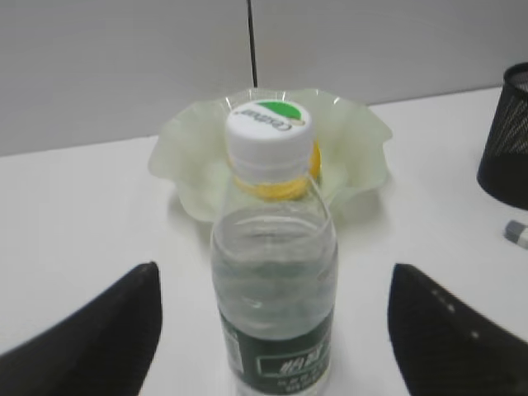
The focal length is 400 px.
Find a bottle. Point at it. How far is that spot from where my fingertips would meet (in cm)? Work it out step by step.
Where the fingertips would meet: pixel (271, 290), depth: about 12.0 cm
Bottle: pixel (274, 242), depth: about 15.8 cm
Ahead = object depth - fingertip depth = 15.8 - 12.0 = 3.8 cm
Right of the fingertips: about 0.2 cm
Down from the fingertips: about -0.9 cm
Total distance = sqrt(ahead^2 + right^2 + down^2) = sqrt(3.8^2 + 0.2^2 + (-0.9)^2) = 3.9 cm
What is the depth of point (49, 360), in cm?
7.1
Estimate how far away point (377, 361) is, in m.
0.245
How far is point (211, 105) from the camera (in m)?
0.419
